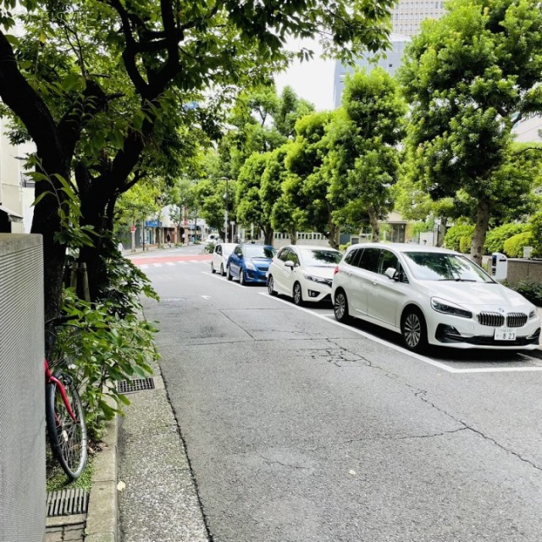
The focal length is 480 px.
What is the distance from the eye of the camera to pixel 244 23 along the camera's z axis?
458 centimetres

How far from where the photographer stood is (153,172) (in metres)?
10.7

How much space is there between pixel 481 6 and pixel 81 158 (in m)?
10.3

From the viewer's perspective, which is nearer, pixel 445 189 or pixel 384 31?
pixel 384 31

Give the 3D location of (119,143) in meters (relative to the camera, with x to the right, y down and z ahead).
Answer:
(-1.04, -0.88, 3.35)

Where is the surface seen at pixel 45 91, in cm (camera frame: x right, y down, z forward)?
(-185, -148, 397)

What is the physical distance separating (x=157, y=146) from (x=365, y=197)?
38.4 ft

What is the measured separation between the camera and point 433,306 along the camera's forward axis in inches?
287

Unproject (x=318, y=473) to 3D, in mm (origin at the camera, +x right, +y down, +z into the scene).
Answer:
(356, 1535, 3666)

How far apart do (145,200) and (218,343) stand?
10.8 metres

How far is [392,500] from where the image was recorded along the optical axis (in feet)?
10.8

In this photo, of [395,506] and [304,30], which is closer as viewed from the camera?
[395,506]

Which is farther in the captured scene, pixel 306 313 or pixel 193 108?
pixel 306 313

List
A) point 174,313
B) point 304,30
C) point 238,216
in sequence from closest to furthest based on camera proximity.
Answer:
point 304,30 < point 174,313 < point 238,216

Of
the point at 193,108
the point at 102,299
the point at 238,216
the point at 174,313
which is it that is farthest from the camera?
the point at 238,216

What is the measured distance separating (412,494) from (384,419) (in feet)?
4.67

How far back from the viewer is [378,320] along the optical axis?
29.1 feet

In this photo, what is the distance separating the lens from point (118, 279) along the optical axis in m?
7.61

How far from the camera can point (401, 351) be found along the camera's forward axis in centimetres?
780

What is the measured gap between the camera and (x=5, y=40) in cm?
329

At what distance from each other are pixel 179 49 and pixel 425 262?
5576 millimetres

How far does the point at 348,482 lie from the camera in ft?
11.6

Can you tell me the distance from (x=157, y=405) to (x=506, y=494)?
341cm
